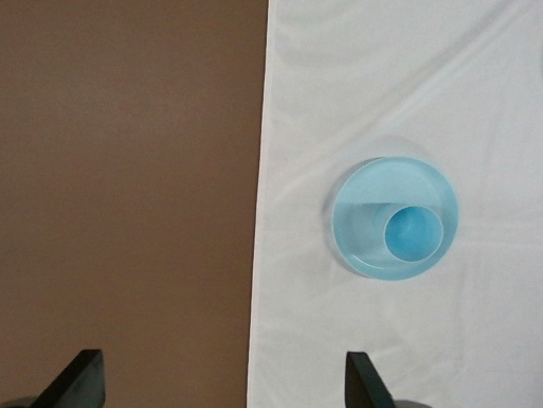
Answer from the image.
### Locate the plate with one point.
[366, 209]

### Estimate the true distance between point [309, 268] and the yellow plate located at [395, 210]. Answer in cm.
not visible

